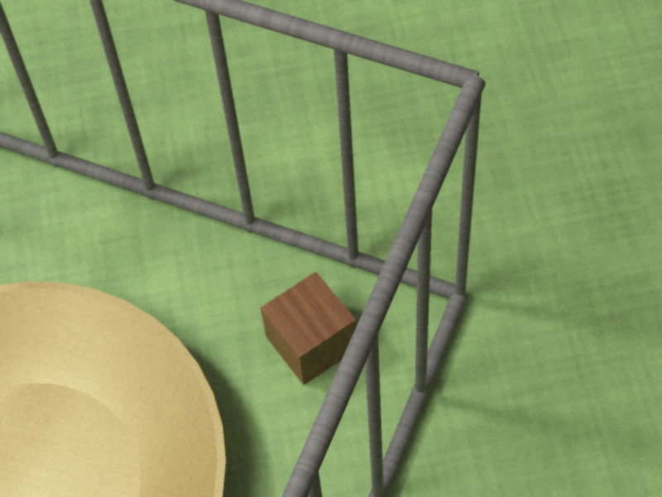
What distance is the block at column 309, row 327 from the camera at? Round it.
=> Roughly 22 inches
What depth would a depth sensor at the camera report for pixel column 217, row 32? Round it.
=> Roughly 19 inches
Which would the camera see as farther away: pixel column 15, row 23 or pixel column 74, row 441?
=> Pixel column 15, row 23
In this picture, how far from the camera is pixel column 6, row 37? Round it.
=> Roughly 21 inches
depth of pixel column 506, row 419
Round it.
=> Roughly 22 inches
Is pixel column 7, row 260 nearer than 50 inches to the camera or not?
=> Yes
